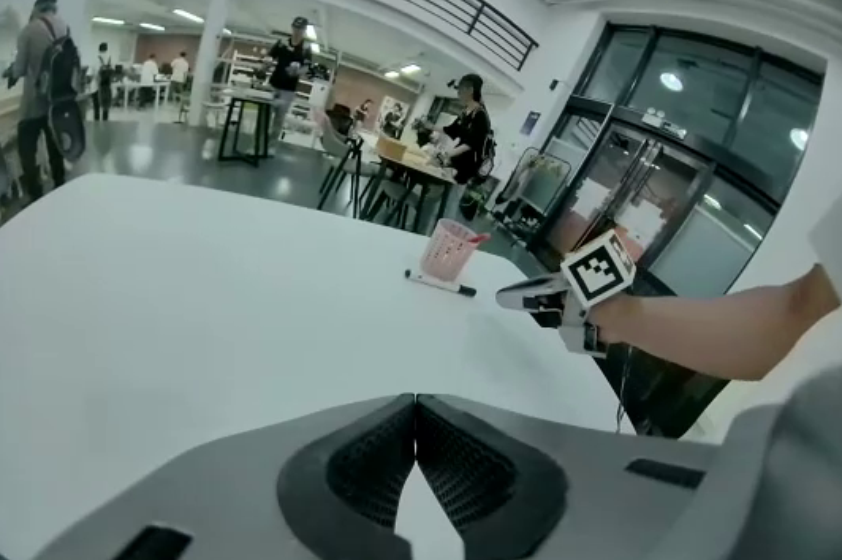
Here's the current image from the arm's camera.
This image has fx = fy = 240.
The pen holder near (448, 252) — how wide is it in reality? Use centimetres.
Roughly 7.6 centimeters.

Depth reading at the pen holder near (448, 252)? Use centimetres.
Roughly 42.6 centimeters.

